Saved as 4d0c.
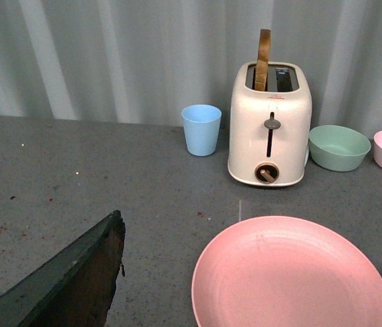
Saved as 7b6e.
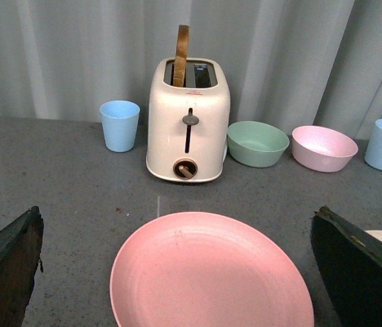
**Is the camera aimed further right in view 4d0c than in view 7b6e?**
No.

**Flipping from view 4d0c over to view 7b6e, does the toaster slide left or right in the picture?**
Left.

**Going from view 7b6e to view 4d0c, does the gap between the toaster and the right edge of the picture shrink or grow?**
Shrink.

